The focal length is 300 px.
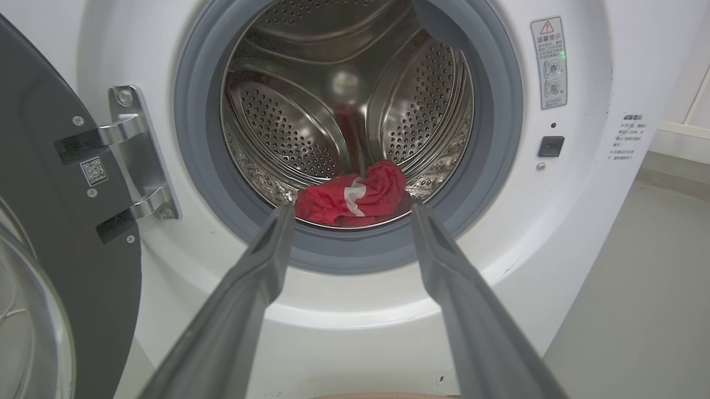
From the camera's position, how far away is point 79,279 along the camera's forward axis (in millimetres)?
237

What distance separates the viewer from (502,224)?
0.357 m

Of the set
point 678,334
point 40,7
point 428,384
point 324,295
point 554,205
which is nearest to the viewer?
point 40,7

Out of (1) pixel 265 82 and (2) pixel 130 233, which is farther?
(1) pixel 265 82

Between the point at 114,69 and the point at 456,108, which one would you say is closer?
the point at 114,69

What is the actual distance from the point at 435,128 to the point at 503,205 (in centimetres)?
40.8

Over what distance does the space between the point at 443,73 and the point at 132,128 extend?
59.4cm

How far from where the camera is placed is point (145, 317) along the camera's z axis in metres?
0.389

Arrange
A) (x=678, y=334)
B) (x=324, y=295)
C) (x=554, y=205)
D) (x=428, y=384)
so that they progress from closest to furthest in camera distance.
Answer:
1. (x=554, y=205)
2. (x=324, y=295)
3. (x=428, y=384)
4. (x=678, y=334)

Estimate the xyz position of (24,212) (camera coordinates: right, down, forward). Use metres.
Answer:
(-0.230, 0.009, 0.198)

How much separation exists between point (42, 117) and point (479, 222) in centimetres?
41.0

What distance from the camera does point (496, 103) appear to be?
0.283m

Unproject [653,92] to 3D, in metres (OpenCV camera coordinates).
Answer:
(0.278, -0.100, 0.260)

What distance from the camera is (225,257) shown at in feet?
1.212

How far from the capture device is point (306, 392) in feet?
1.629

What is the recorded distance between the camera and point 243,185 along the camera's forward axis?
389mm

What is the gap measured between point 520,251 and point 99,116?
1.538ft

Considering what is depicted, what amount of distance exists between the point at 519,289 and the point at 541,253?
0.062 metres

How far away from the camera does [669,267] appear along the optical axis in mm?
813

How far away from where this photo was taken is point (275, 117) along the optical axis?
68.2 centimetres

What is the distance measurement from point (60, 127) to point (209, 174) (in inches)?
4.86

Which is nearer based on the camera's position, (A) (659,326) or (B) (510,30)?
(B) (510,30)

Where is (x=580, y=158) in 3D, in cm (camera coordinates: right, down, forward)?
(23.6, -4.3, 30.4)
